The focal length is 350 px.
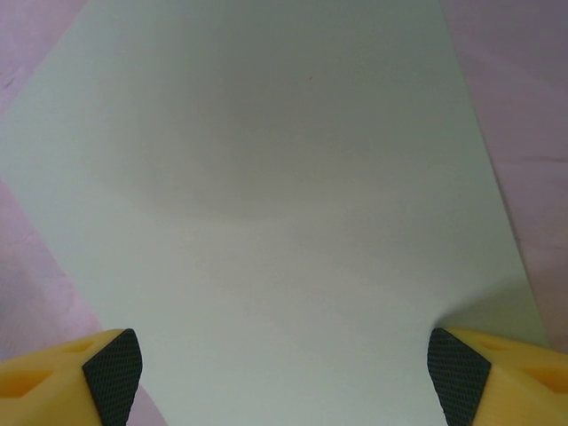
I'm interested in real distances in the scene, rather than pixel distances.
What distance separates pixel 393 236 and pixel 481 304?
2.6 centimetres

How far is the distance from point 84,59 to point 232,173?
0.060 metres

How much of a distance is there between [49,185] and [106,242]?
36mm

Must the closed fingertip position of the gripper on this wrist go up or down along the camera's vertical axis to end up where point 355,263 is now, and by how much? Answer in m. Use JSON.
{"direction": "up", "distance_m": 0.022}

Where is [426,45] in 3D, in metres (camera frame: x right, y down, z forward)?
(0.027, -0.032, 0.065)

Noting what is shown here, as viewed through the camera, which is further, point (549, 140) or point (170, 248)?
point (170, 248)

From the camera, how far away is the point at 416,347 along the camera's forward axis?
9.7 cm

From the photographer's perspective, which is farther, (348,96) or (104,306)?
(104,306)

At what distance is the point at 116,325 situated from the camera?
0.594ft

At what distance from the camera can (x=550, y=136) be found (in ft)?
0.203

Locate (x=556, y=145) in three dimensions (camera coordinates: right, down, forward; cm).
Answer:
(5.0, -1.2, 6.2)

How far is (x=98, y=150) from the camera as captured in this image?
0.124 metres

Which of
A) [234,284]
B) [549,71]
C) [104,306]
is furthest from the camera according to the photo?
[104,306]

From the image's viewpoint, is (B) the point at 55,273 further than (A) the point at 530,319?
Yes

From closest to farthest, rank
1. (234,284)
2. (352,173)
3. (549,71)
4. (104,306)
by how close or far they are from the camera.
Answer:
1. (549,71)
2. (352,173)
3. (234,284)
4. (104,306)

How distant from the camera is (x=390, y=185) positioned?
80mm

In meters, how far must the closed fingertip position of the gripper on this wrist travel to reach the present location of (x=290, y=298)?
0.020

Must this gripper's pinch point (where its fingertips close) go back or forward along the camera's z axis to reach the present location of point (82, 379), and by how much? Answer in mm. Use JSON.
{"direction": "back", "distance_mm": 25}

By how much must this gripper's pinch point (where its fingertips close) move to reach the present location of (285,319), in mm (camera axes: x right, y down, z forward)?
(0, 0, 24)

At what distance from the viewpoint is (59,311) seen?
0.211 meters

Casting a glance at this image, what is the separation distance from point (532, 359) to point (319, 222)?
0.178 ft

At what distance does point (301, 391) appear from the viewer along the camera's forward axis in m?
0.131

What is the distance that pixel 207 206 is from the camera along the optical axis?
0.363ft

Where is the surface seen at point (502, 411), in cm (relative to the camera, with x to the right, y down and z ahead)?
(4.1, 3.6, 6.4)

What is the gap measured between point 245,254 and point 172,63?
59mm

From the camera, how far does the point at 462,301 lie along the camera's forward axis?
0.084m

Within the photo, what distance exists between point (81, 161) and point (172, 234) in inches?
1.84
